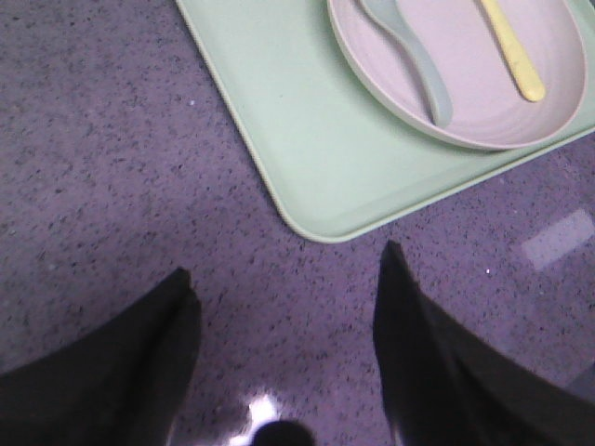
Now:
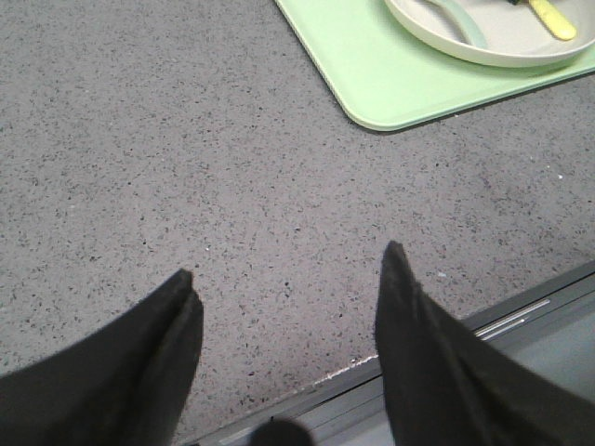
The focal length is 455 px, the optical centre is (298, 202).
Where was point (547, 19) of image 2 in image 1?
[516, 70]
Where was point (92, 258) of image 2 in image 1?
out of view
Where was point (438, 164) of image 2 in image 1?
hidden
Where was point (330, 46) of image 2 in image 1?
[260, 91]
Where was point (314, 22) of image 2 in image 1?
[238, 45]
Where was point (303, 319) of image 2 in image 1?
out of view
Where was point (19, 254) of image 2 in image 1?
out of view
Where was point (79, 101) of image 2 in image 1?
out of view
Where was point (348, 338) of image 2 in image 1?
out of view
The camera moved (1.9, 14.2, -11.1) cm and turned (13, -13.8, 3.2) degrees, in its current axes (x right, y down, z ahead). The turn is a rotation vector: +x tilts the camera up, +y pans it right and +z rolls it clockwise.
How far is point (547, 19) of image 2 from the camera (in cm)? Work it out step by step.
Match in image 1: (516, 70)
Lens distortion: small
Corrected for the turn = (516, 70) rotated by (-13, 13.8, -3.2) degrees = (651, 149)
Shift in y = 149 − 19 = 130 px
Pixels from centre = 149 − 202 = -53 px
Depth = (focal length × move down − pixels from centre × move ahead) ÷ shift = (455 × 14.2 − (-53) × (-11.1)) ÷ 130 = (6461 − 588.3) ÷ 130 = 5872.7 ÷ 130 = 45.2 cm
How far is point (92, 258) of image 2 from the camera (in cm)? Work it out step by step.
Match in image 1: out of view, so can't triangulate
Depth ≈ 30.1 cm
